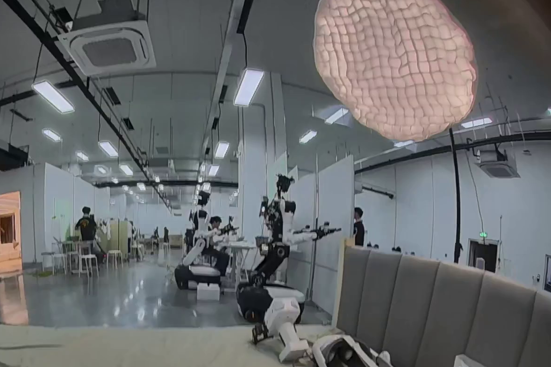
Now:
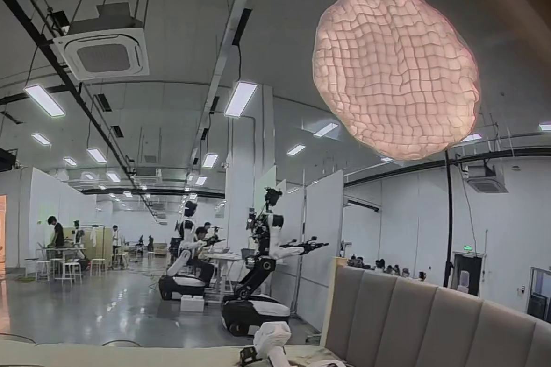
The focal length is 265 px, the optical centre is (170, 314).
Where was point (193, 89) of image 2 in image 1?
[201, 79]
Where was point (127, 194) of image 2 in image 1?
[140, 186]
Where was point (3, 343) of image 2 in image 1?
[24, 328]
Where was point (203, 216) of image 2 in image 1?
[218, 206]
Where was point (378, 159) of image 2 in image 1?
[390, 145]
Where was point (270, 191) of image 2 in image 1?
[281, 177]
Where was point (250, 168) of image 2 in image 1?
[262, 156]
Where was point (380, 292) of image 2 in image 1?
[386, 269]
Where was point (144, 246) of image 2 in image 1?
[159, 237]
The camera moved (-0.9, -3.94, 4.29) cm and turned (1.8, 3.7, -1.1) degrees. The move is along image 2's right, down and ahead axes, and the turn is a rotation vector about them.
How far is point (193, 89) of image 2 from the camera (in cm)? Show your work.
In image 1: (201, 79)
Lens distortion: too large to triangulate
Depth ≈ 468.2 cm
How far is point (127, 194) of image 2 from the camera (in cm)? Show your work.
In image 1: (140, 186)
Lens distortion: too large to triangulate
Depth ≈ 647.1 cm
